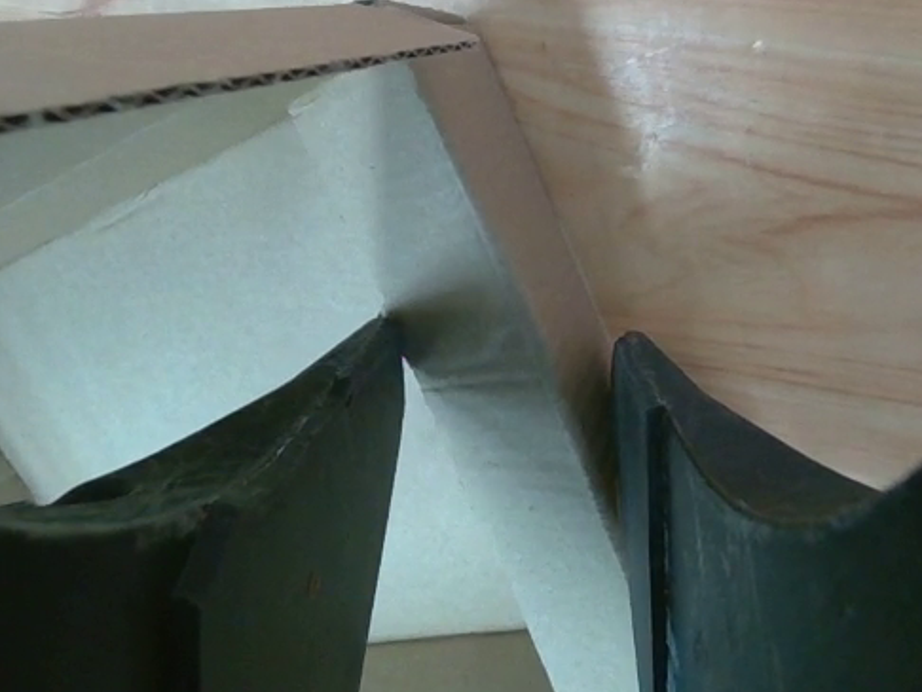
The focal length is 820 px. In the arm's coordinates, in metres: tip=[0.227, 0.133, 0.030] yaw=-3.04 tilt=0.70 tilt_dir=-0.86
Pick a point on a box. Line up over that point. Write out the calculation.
Box: pixel (86, 213)
Going straight down, the gripper lands at: (505, 339)
Gap right in the image ~ -0.107 m
Gap up in the image ~ 0.012 m
Image right, in the arm's axes = (cos(yaw), sin(yaw)) = (cos(-3.04), sin(-3.04)) = (-0.995, -0.101)
Image up, in the arm's axes = (-sin(yaw), cos(yaw)) = (0.101, -0.995)
Move = gap right * image right + gap up * image up = -0.107 * (-0.995, -0.101) + 0.012 * (0.101, -0.995) = (0.108, -0.001) m
Goal = tip + move = (0.227, 0.133) + (0.108, -0.001) = (0.335, 0.132) m
Distance to move = sqrt(0.108**2 + (-0.001)**2) = 0.108 m
Already lined up (within 0.02 m)? 0.108 >= 0.02, so no
